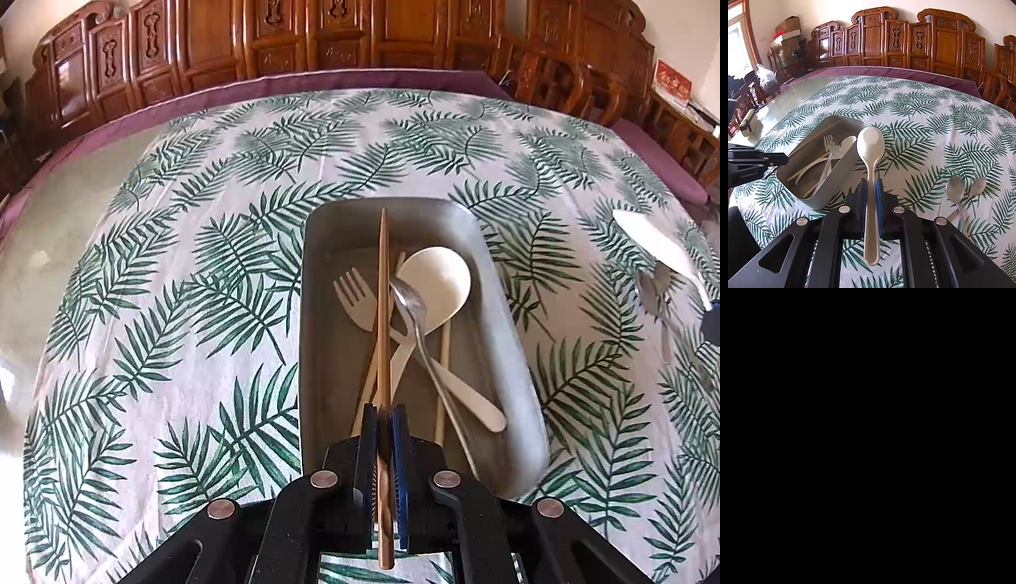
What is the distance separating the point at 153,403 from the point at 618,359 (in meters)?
0.374

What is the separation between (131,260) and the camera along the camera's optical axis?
286 mm

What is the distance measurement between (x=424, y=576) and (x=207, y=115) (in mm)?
685

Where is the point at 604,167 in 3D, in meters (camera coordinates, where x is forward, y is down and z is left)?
(0.418, -0.225, -0.398)

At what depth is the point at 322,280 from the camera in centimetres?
24.2

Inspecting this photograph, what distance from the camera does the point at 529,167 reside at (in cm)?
38.3

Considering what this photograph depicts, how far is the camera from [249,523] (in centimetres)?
6.4

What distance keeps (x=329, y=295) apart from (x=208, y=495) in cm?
16.4

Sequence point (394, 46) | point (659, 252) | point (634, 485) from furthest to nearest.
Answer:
point (394, 46), point (634, 485), point (659, 252)

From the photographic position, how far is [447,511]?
0.065 meters

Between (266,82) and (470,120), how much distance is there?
2.546 ft

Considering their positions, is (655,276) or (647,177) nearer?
(655,276)

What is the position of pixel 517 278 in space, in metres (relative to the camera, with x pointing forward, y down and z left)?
(0.266, -0.014, -0.135)

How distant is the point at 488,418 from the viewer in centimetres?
18.2

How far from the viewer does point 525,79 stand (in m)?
0.785

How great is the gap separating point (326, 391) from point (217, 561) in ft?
0.530

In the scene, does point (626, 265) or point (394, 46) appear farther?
point (394, 46)

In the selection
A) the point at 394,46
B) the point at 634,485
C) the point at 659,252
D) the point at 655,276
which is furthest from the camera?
the point at 394,46

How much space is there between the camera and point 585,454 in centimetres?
17.3

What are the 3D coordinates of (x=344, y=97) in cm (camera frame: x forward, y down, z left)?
(50.2, -33.6, 3.0)

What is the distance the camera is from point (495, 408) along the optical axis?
0.606ft

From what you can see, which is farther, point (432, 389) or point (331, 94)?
point (331, 94)

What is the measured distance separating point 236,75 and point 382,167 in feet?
3.353
